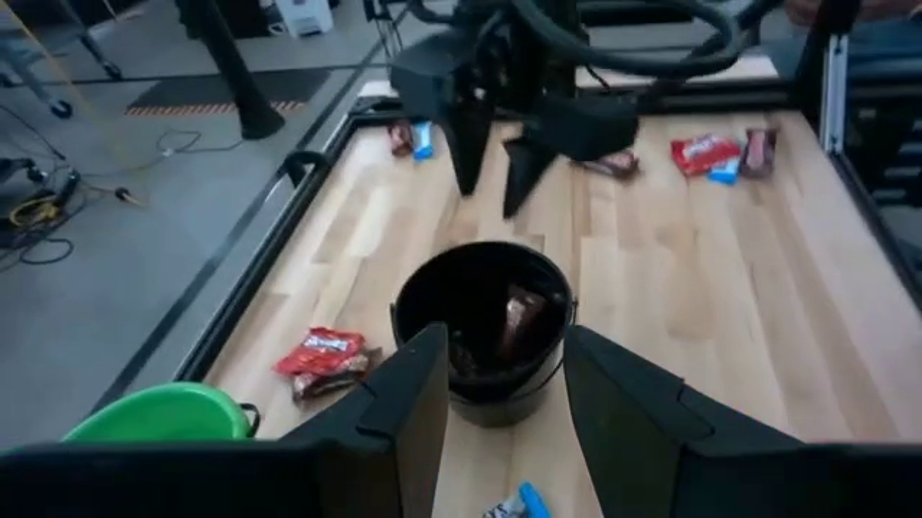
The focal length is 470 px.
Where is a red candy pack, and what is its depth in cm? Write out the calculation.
Location: (699, 153)
Edge pixels: (674, 159), (739, 148)
Size in pixels = √((739 − 674)² + (159 − 148)²) = 66 px
True size ≈ 8.7 cm
Distance from the camera = focal length × true size / size in pixels = 470 × 8.7 / 66 = 62.0 cm
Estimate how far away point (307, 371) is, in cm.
47.8
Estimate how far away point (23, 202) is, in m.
2.515
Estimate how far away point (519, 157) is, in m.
0.312
